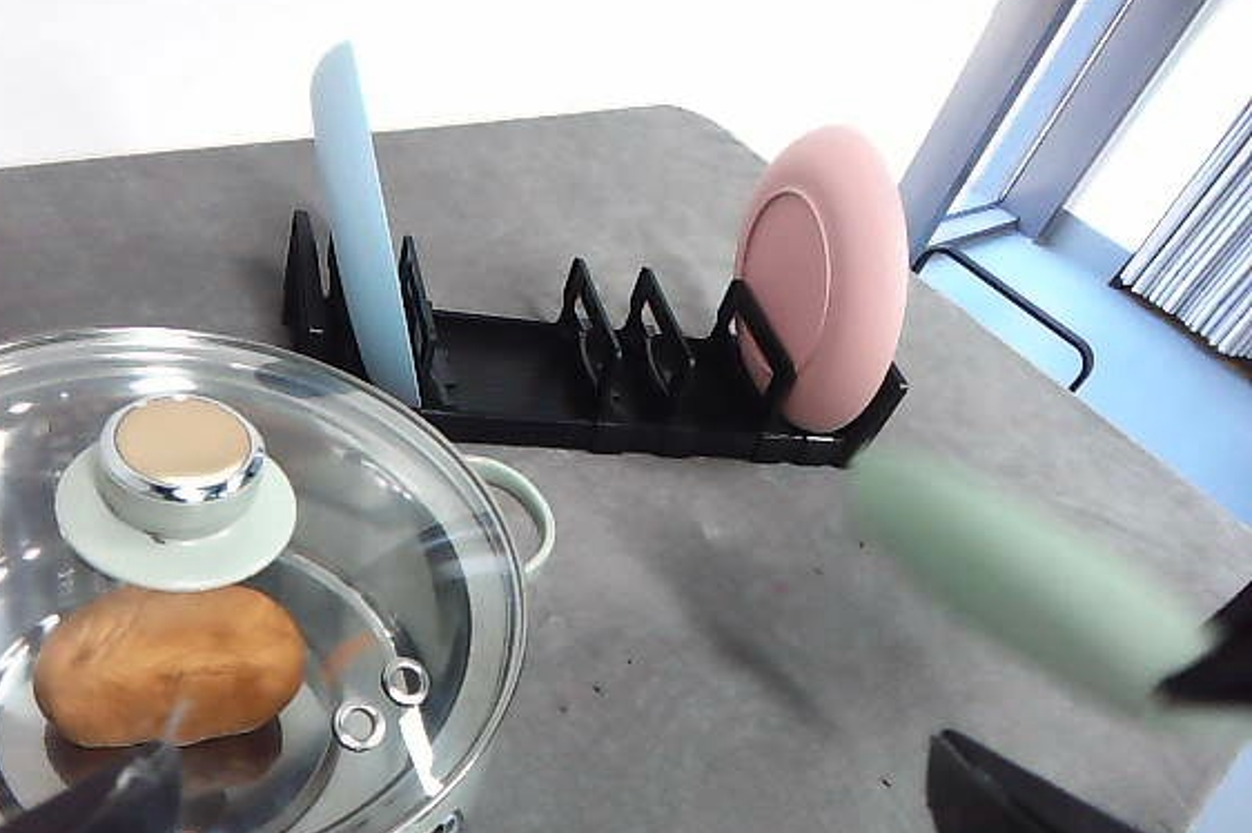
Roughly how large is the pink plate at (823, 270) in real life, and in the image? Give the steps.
True size ≈ 17.6 cm
Edge pixels: (787, 147), (873, 395)
Size in pixels = √((873 − 787)² + (395 − 147)²) = 262 px
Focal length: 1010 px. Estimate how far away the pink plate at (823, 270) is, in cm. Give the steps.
Depth = focal length × true size ÷ size in pixels = 1010 × 17.6 ÷ 262 = 67.8 cm
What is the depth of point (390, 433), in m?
0.431
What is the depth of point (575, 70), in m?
1.021
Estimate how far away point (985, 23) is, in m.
1.552
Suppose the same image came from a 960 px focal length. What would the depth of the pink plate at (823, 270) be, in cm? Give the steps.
Depth = focal length × true size ÷ size in pixels = 960 × 17.6 ÷ 262 = 64.5 cm
